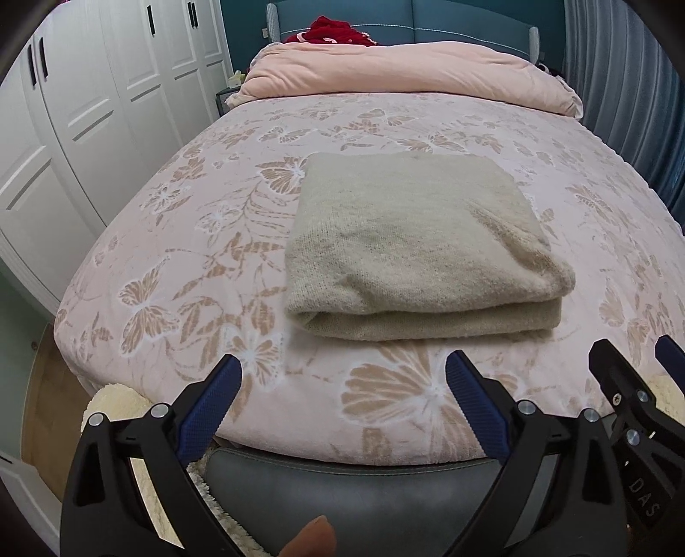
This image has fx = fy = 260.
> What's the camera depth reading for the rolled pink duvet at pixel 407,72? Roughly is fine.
29 in
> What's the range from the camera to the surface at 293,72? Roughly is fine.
30 in
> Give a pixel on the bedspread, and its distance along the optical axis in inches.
171,239, 13 in
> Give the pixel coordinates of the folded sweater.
410,239
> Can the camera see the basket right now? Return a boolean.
false
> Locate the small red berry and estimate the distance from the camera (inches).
no small red berry visible
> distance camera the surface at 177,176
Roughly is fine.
18 in
